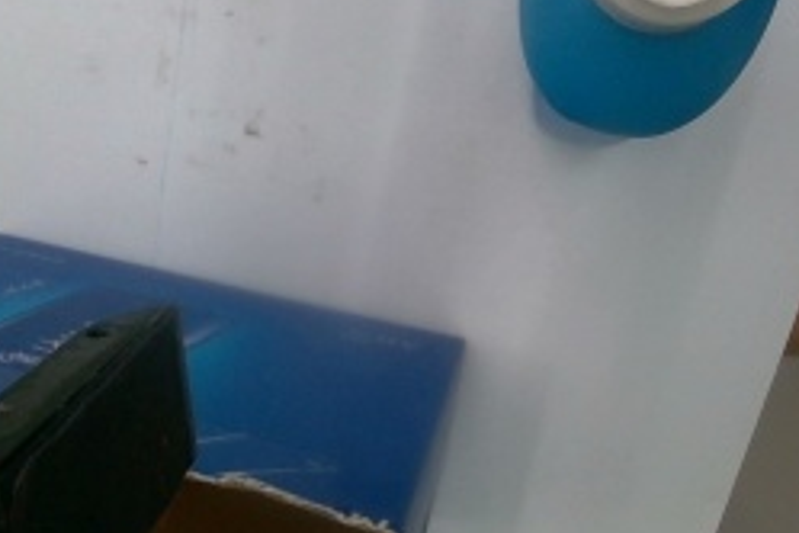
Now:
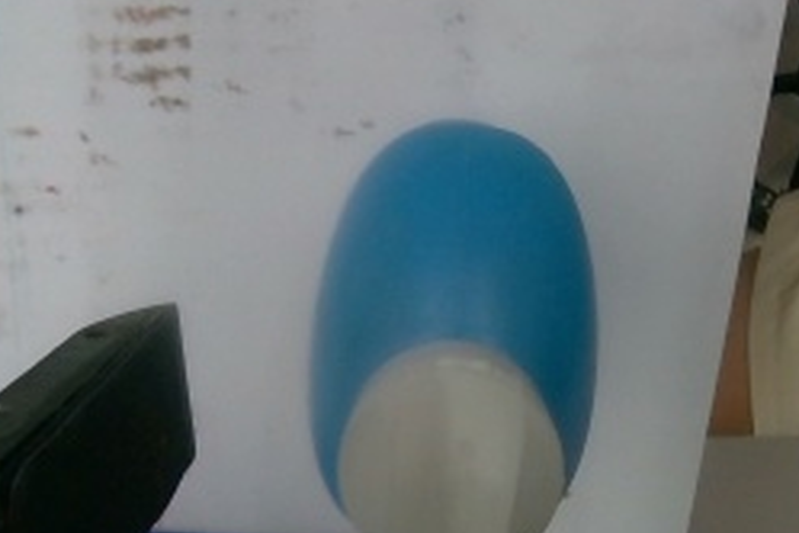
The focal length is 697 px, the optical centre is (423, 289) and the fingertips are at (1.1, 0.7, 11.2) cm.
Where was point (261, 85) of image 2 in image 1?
out of view
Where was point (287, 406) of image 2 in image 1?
[409, 187]
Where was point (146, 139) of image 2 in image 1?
out of view
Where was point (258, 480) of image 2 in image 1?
[372, 257]
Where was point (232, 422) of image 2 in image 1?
[359, 193]
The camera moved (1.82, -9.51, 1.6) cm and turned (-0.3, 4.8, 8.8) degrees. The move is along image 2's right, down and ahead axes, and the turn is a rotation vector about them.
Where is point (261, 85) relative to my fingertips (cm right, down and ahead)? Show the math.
In image 1: out of view, so can't triangulate
Depth ≈ 27.8 cm
Right of the camera = (x - centre x) × depth / focal length = (261 - 423) × 27.8 / 697 = -6.5 cm
Down from the camera = (y - centre y) × depth / focal length = (85 - 289) × 27.8 / 697 = -8.1 cm
From the fingertips = (right, down, depth) - fingertips = (-6.5, -8.1, 27.8) - (1.1, 0.7, 11.2) = (-7.6, -8.8, 16.6) cm
Between the fingers? no
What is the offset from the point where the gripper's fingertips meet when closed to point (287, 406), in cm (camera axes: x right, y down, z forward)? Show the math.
In image 1: (409, 187)
Lens distortion: small
Without the rotation = (409, 187) rotated by (0.3, -4.8, -8.8) degrees = (335, 191)
Shift in y = 191 - 406 = -215 px
Pixels from centre = 191 - 289 = -98 px
Depth = (focal length × move down - pixels from centre × move ahead) / shift = (697 × (-9.51) - (-98) × 1.6) / (-215) = (-6628.47 - (-156.8)) / (-215) = -6471.67 / (-215) = 30.1 cm
Right of the camera = (x - centre x) × depth / focal length = (287 - 423) × 30.1 / 697 = -5.9 cm
Down from the camera = (y - centre y) × depth / focal length = (406 - 289) × 30.1 / 697 = 5.1 cm
From the fingertips = (right, down, depth) - fingertips = (-5.9, 5.1, 30.1) - (1.1, 0.7, 11.2) = (-7.0, 4.4, 18.9) cm
Between the fingers? no
